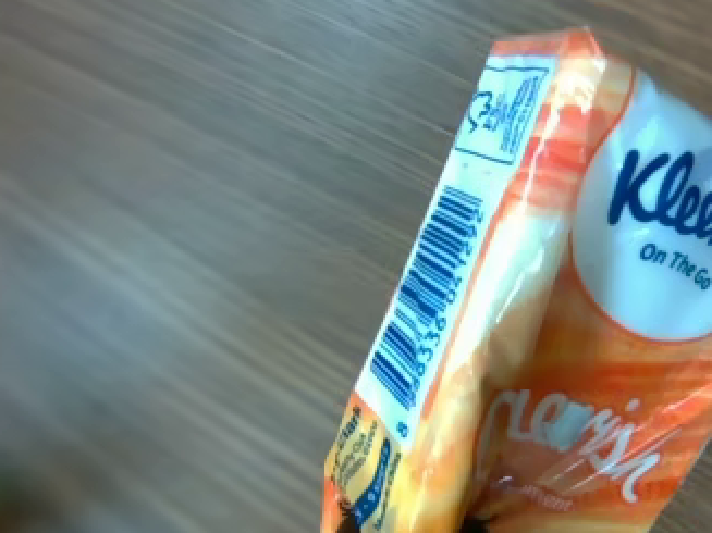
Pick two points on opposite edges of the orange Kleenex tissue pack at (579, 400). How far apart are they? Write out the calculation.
Real span ≈ 4.6 cm
Endpoints: (398, 283), (687, 471)
Apparent span = √((687 - 398)² + (471 - 283)²) = 345 px
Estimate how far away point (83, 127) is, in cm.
25.2
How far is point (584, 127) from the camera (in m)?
0.073
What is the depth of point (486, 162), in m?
0.082
